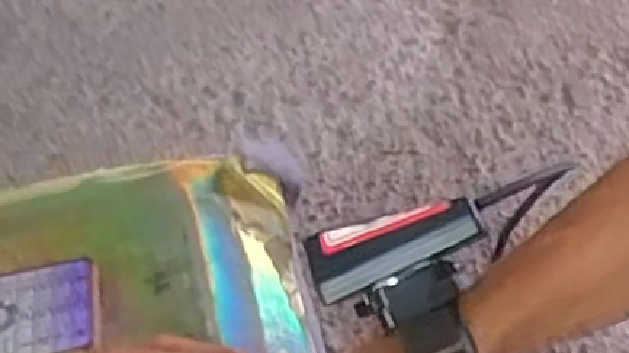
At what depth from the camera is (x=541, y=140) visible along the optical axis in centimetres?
130.5

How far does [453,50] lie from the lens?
1.434 metres

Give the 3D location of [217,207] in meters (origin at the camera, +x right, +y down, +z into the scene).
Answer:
(-0.051, 0.016, 0.492)

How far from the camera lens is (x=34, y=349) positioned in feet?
1.341

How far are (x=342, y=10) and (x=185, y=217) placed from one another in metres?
1.099

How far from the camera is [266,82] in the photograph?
142.6cm

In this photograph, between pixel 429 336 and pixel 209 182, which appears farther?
pixel 209 182

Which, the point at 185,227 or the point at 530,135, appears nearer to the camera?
the point at 185,227

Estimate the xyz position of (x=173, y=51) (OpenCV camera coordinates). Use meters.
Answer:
(-0.224, -0.200, 1.515)

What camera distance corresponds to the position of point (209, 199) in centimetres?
49.3

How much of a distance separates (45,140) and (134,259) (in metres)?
0.981

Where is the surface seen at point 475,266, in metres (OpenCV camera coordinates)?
(0.200, 0.112, 1.128)

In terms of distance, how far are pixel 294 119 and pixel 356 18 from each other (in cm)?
25.6

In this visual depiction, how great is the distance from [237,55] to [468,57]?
1.192ft

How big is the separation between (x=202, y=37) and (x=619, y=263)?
1.254 metres

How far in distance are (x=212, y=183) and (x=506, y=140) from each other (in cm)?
87.0

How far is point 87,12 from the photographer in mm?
1601

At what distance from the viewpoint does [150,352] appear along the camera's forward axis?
1.259 feet

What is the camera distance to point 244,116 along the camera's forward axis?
1.394 metres

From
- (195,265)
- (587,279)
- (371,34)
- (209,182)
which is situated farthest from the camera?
(371,34)

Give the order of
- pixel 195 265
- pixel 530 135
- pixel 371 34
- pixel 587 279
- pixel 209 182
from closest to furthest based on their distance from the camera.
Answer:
pixel 587 279 → pixel 195 265 → pixel 209 182 → pixel 530 135 → pixel 371 34

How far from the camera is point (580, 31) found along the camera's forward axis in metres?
1.425

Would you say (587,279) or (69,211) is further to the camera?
(69,211)
